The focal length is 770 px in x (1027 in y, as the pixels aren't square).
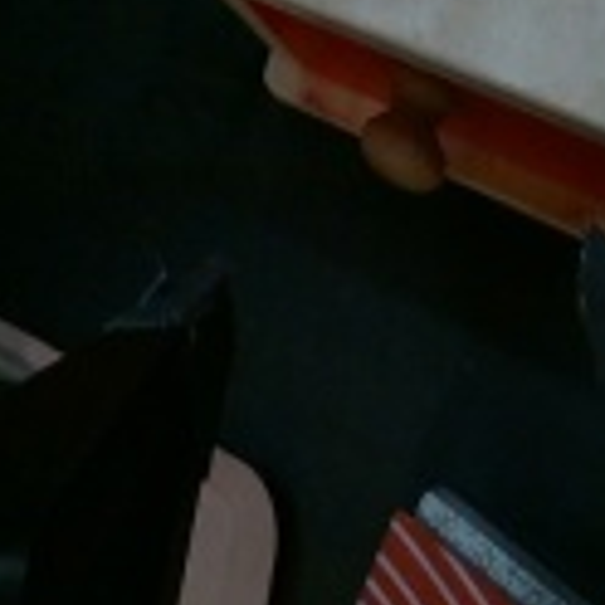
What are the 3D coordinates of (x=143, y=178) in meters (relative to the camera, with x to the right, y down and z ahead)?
(-0.060, -0.036, 0.297)

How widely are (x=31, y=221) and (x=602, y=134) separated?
247 millimetres

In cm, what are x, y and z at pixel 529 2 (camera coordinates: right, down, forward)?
(4.1, -4.1, 13.4)

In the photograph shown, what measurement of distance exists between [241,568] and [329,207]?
0.09 m

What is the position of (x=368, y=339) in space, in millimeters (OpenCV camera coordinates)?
(22, 9, 254)

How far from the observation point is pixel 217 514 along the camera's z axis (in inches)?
10.50

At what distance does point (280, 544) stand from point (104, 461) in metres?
0.17

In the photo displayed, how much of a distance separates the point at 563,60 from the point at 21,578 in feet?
0.34

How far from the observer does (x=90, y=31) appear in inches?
12.43

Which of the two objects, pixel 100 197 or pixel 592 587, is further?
pixel 100 197

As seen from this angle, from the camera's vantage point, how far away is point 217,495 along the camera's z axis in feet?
0.87

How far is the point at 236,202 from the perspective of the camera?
279 millimetres

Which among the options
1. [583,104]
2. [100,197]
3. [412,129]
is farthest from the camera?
[100,197]

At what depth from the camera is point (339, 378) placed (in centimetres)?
25.6

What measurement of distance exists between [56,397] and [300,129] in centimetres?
18.4

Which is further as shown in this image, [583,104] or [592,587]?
[592,587]

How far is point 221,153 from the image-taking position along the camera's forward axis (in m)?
0.28

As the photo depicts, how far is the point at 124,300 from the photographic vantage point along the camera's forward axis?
0.29m

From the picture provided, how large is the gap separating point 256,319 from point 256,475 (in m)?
0.04

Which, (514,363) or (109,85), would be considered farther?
(109,85)

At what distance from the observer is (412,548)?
0.707ft

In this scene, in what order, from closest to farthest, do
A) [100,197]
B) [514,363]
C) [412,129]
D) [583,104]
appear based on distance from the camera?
[583,104] < [412,129] < [514,363] < [100,197]

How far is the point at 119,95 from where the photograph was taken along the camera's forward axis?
30.6cm
